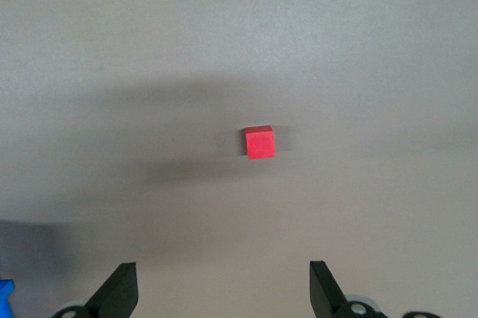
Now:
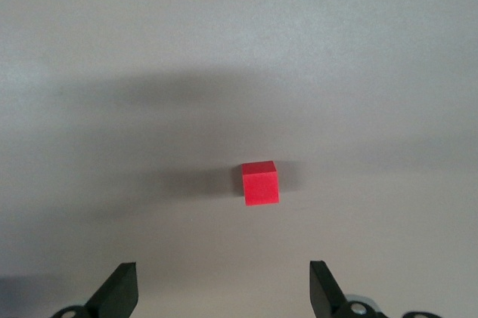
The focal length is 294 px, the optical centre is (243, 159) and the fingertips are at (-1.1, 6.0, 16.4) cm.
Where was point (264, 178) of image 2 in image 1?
[263, 137]
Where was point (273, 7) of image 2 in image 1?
[271, 0]
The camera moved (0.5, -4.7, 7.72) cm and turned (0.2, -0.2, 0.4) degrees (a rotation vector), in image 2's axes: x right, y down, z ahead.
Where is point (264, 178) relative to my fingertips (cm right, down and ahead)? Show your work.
Same point in image 1: (263, 137)
Lens distortion: small
Corrected for the turn = (263, 137) rotated by (-0.2, 0.2, -0.4) degrees = (264, 138)
Shift in y = 138 − 178 = -40 px
Pixels from centre = 138 − 159 = -21 px
Depth = (focal length × move down − pixels from centre × move ahead) ÷ shift = (294 × (-4.7) − (-21) × 7.72) ÷ (-40) = (-1381.8 − (-162.12)) ÷ (-40) = -1219.68 ÷ (-40) = 30.5 cm
Right of the camera = (x − centre x) × depth ÷ focal length = (264 − 243) × 30.5 ÷ 294 = 2.2 cm
Down from the camera = (y − centre y) × depth ÷ focal length = (178 − 159) × 30.5 ÷ 294 = 2.0 cm
From the fingertips = (right, down, depth) − fingertips = (2.2, 2.0, 30.5) − (-1.1, 6.0, 16.4) = (3.3, -4.0, 14.1) cm
If I closed now, would that point be between the fingertips? no
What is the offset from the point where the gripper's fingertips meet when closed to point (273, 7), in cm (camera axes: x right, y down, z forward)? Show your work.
Same point in image 1: (271, 0)
Lens distortion: small
Corrected for the turn = (271, 0) rotated by (-0.2, 0.2, -0.4) degrees = (271, 1)
Shift in y = 1 − 7 = -6 px, too small to triangulate
Estimated depth ≈ 27.8 cm
Right of the camera ≈ 2.9 cm
Down from the camera ≈ -14.6 cm
From the fingertips = (right, down, depth) − fingertips = (2.9, -14.6, 27.8) − (-1.1, 6.0, 16.4) = (4.0, -20.6, 11.4) cm
If I closed now, would that point be between the fingertips? no
